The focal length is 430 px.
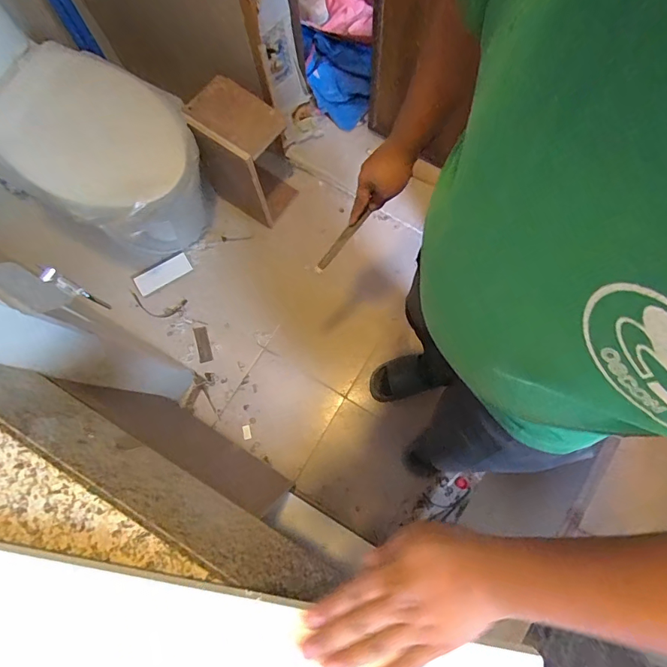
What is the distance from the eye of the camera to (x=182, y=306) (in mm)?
1420

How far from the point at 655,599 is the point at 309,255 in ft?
4.28

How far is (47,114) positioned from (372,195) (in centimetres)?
101.4

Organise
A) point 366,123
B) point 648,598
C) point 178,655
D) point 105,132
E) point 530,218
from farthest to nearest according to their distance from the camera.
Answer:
point 366,123
point 105,132
point 178,655
point 648,598
point 530,218

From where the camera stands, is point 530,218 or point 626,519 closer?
point 530,218

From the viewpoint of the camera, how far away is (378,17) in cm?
103.2

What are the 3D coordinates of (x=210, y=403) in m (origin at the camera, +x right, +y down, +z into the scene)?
(-0.373, 0.213, 1.327)

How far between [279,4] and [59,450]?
1.06 meters

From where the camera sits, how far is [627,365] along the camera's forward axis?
0.727 ft

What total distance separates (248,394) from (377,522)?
0.54 meters

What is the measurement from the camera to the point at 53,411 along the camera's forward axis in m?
0.60

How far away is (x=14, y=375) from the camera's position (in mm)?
651

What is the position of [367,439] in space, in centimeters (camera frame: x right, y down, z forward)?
(10.9, 33.0, 133.3)

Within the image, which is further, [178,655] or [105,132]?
[105,132]

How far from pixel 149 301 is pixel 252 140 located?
0.64 metres

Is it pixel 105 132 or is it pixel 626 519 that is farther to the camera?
pixel 105 132

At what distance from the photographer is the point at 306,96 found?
1290mm

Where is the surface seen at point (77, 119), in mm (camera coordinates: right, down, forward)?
(-692, -582, 1179)

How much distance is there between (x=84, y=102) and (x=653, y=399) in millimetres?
1447

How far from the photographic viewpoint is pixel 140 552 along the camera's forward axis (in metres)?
0.43

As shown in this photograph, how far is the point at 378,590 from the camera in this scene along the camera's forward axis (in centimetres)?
37.0

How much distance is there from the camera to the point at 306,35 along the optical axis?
143.6 cm

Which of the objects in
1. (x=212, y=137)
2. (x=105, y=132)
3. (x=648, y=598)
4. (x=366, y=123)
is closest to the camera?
(x=648, y=598)
